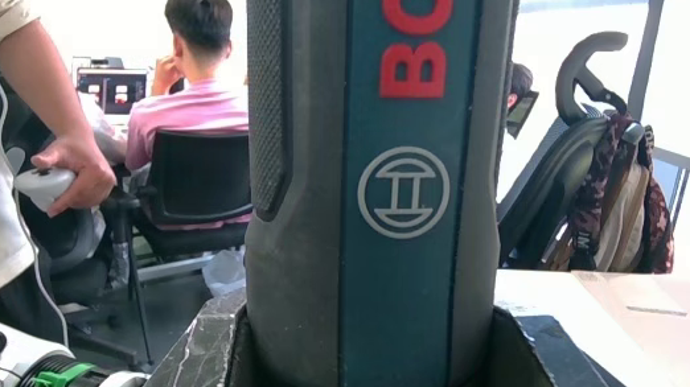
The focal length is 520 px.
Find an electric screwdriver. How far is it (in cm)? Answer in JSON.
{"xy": [377, 73], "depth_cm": 6.0}
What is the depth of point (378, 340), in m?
0.070
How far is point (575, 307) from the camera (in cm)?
57.0
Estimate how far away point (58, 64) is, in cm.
68.5
